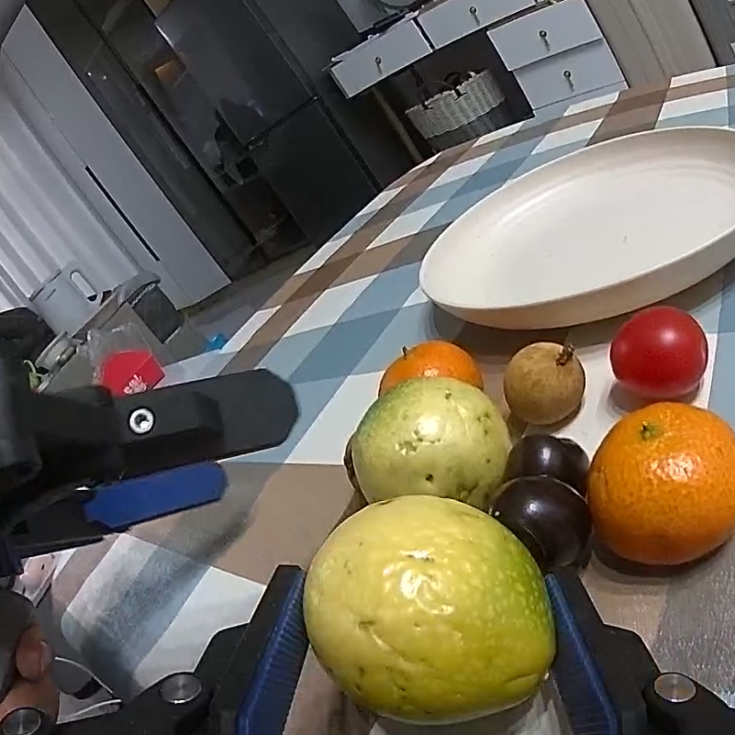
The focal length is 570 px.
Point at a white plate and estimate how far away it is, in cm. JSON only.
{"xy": [609, 228], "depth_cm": 27.6}
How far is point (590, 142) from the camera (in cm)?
42.8
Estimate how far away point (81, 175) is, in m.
2.729
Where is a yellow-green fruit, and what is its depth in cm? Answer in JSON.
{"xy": [426, 601], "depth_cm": 9.7}
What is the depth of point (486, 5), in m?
1.393
